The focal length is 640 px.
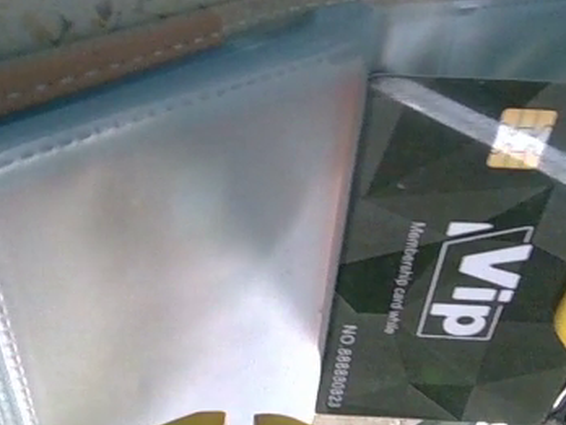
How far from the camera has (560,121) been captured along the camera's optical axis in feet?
0.347

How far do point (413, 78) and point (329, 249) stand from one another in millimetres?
32

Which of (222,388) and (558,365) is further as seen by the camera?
(558,365)

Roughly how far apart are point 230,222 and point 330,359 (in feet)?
0.174

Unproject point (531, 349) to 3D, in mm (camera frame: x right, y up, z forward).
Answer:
(51, -28, 135)

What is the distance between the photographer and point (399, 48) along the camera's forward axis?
0.323 ft

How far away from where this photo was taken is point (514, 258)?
12.1 cm

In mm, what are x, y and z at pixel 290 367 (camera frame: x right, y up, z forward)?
(1, -29, 120)

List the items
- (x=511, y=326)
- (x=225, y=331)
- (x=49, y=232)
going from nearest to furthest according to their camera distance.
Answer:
(x=49, y=232), (x=225, y=331), (x=511, y=326)

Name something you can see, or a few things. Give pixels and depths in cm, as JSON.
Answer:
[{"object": "dark credit card", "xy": [475, 264], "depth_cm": 12.1}]

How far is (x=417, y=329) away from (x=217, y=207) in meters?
0.061

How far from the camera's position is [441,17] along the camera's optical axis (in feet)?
0.328

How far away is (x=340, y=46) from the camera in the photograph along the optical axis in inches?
3.41

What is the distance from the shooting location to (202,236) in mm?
86

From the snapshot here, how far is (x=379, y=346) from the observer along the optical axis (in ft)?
0.426

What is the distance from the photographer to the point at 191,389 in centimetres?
10.1

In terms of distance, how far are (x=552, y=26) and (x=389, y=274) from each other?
0.051 meters

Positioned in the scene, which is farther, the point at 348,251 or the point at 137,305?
the point at 348,251
